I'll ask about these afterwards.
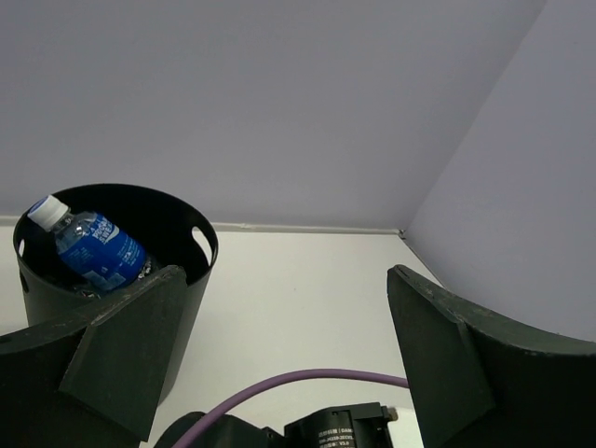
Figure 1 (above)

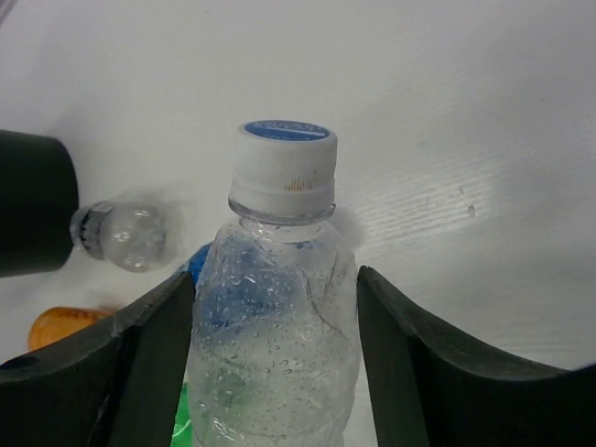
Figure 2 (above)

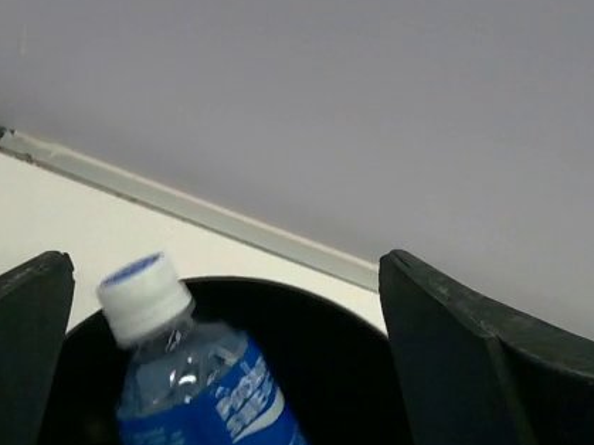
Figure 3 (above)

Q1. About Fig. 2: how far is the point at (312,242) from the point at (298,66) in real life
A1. 202 mm

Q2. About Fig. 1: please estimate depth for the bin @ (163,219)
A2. 475 mm

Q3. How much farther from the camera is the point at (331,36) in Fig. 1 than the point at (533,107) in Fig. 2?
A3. 498 mm

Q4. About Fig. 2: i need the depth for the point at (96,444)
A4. 71 mm

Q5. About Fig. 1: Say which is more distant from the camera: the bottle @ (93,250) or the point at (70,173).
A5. the point at (70,173)

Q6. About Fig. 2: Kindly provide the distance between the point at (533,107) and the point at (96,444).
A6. 219 mm

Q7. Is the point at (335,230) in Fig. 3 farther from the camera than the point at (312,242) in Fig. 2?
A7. yep

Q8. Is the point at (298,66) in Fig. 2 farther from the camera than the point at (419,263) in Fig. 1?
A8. nope

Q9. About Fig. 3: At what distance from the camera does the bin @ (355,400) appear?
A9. 267 mm

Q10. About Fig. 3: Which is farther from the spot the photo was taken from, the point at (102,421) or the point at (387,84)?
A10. the point at (387,84)

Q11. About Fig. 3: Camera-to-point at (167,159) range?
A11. 575 mm

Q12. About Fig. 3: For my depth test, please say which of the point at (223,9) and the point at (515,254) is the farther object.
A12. the point at (515,254)

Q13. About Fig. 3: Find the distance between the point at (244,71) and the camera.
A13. 485 mm

